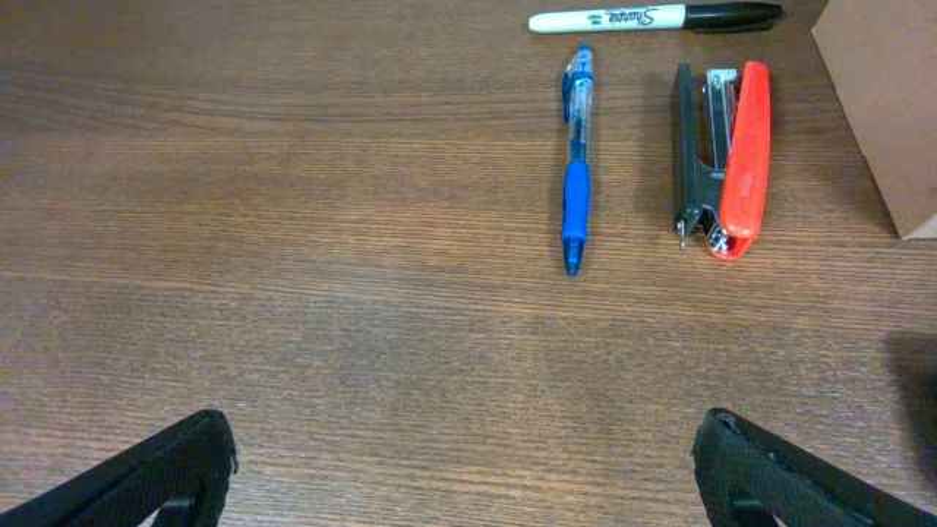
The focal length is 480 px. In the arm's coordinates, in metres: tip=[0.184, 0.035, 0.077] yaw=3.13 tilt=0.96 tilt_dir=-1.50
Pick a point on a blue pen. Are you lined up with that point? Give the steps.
Blue pen: at (577, 78)
Where the gripper would land if it went straight down: (497, 473)
Gap right in the picture ≈ 0.048 m
Gap up in the picture ≈ 0.192 m
Picture right, in the arm's axes = (cos(yaw), sin(yaw)) = (cos(3.13), sin(3.13)) = (-1.000, 0.012)
Picture up, in the arm's axes = (-sin(yaw), cos(yaw)) = (-0.012, -1.000)
Move = gap right × picture right + gap up × picture up = 0.048 × (-1.000, 0.012) + 0.192 × (-0.012, -1.000) = (-0.050, -0.191) m
Target = tip + move = (0.184, 0.035) + (-0.050, -0.191) = (0.134, -0.156) m
Distance to move = √((-0.050)² + (-0.191)²) = 0.197 m
Lined up (within 0.02 m)? 0.197 ≥ 0.02, so no
